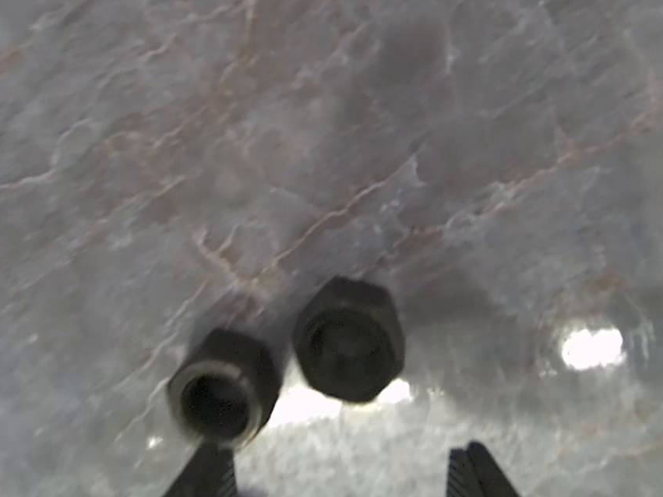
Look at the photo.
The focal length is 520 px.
| the black nut located at (350, 340) grasp width | 0.9 inches |
| measured depth of the black nut located at (350, 340) | 4.2 inches |
